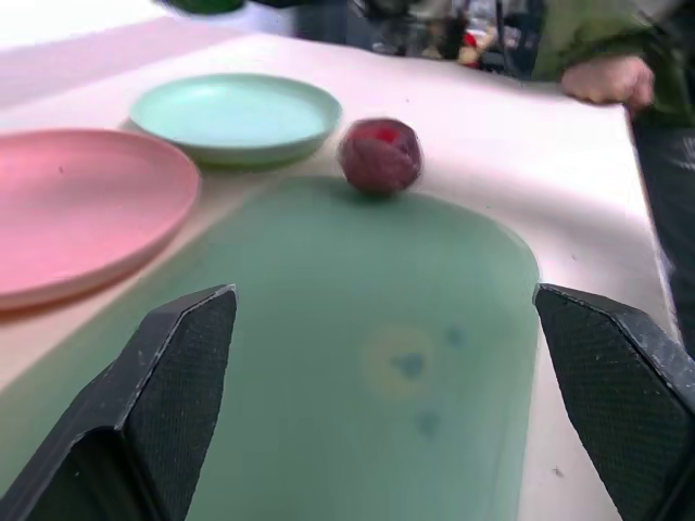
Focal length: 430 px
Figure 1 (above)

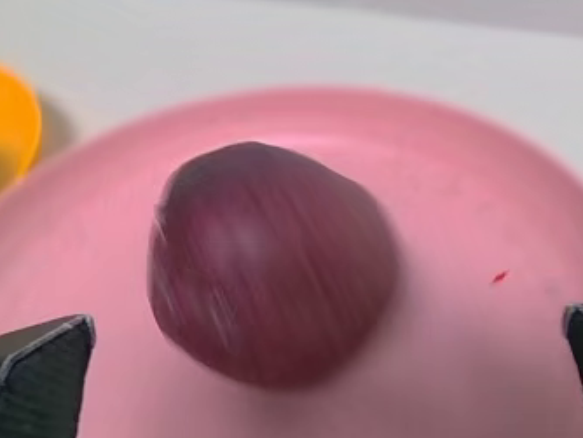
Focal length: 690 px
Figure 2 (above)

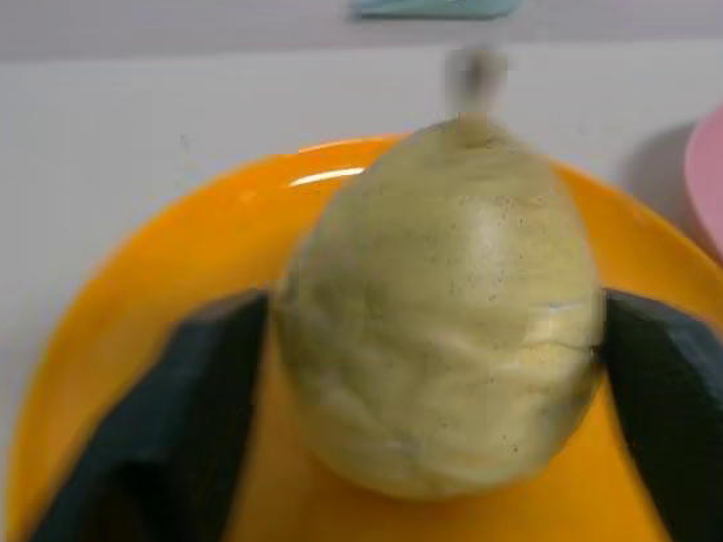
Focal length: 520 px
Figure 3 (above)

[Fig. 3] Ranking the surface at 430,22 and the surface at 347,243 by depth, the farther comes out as the surface at 430,22.
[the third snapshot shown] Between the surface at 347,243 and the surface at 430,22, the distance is 319 mm.
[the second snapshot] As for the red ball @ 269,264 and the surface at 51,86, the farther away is the surface at 51,86.
